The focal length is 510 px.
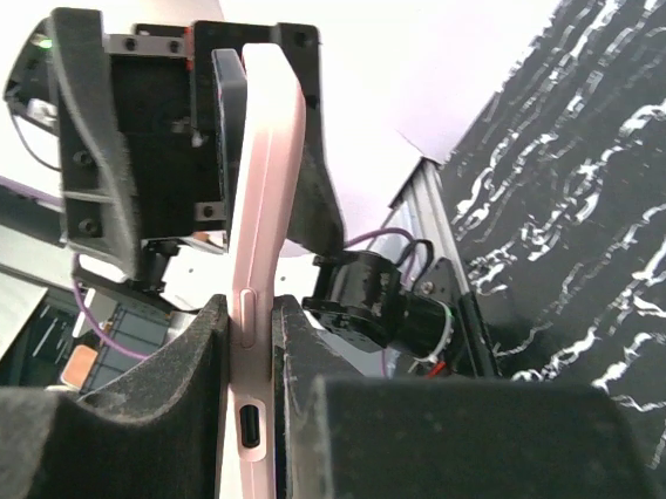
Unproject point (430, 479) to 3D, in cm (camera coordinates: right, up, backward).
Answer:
(0.6, -1.4, -3.1)

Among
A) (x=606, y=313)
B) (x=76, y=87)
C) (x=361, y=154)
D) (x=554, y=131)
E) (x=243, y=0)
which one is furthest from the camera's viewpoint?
(x=361, y=154)

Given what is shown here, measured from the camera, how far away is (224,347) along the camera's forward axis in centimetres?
11.3

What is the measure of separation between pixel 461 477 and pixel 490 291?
1.613 feet

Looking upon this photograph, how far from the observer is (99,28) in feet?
0.647

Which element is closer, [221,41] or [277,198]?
[277,198]

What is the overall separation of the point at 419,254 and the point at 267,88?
58.0 cm

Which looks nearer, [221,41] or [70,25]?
[70,25]

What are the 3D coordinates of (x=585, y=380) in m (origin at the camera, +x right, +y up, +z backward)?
(0.170, -0.089, -0.364)

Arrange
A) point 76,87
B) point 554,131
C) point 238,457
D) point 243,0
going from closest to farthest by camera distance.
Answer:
1. point 238,457
2. point 76,87
3. point 554,131
4. point 243,0

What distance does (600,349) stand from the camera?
36.2cm

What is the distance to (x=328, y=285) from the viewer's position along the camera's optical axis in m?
0.484

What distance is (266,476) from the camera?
0.137 metres

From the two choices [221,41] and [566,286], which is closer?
[221,41]

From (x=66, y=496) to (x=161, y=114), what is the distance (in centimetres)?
21.7

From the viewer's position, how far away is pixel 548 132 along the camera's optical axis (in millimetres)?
517

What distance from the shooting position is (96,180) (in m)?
0.205

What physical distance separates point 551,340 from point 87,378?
7.896 feet

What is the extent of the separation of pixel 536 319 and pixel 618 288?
0.074 m

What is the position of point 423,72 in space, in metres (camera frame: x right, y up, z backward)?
(0.118, 0.234, -0.682)

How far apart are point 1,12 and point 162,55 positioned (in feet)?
1.856

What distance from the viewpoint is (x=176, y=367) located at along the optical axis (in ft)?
0.285

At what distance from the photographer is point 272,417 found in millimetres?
128
